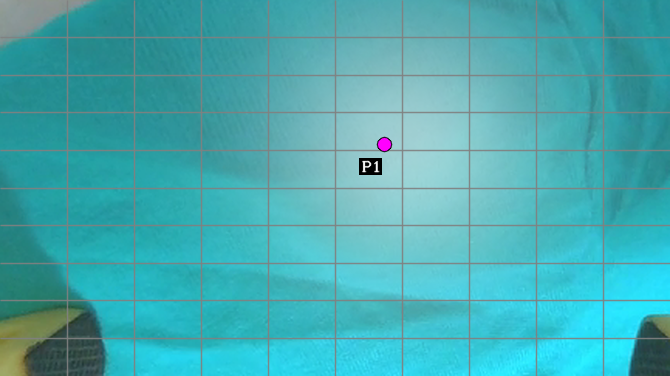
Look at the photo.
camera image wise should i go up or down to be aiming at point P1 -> Up
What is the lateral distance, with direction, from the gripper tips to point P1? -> 0.003 m to the right
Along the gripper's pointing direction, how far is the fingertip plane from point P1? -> 0.011 m
